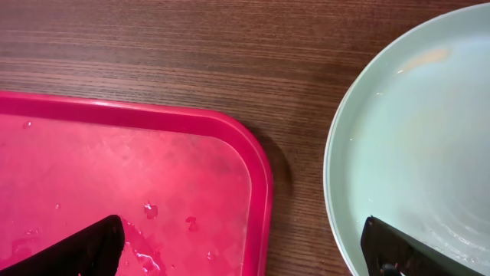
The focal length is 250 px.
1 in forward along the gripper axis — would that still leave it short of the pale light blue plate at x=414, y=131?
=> Yes
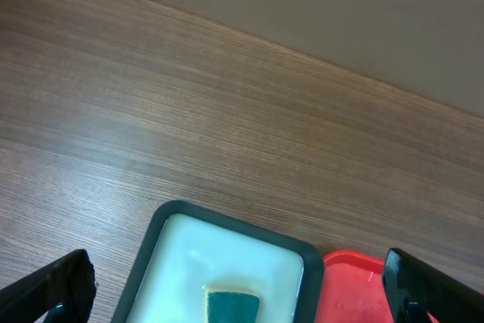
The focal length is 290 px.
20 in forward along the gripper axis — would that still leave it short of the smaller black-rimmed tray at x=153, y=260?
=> No
